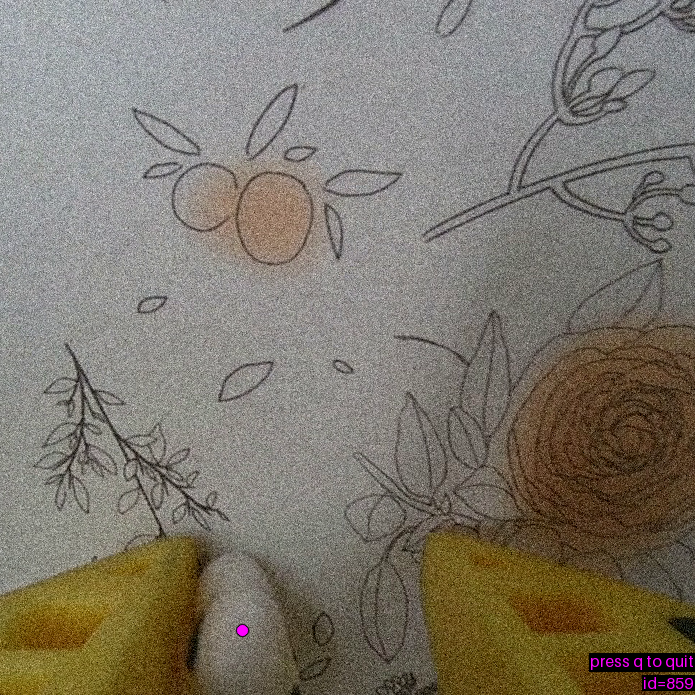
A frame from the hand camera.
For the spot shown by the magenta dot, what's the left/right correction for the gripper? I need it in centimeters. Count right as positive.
-0.9
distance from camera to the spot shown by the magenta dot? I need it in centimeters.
7.4
